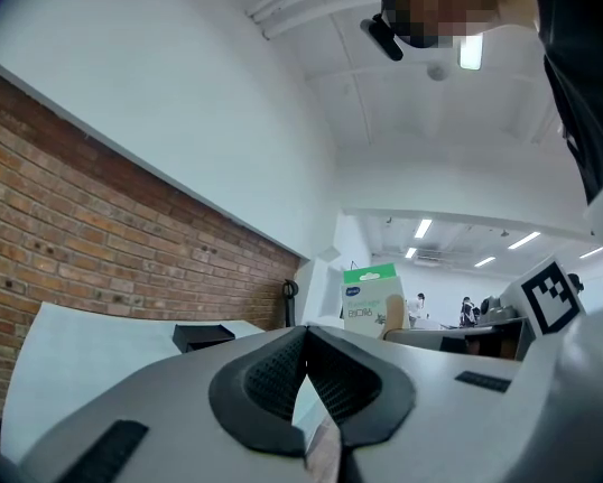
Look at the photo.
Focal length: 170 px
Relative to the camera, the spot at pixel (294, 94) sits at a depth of 123.9 cm.
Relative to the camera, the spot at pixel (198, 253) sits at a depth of 87.1 cm.
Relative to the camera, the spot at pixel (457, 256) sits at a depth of 484.8 cm.
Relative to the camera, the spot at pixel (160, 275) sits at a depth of 68.6 cm.
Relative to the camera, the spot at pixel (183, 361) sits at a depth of 5.9 cm.
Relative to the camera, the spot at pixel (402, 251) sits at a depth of 591.2 cm.
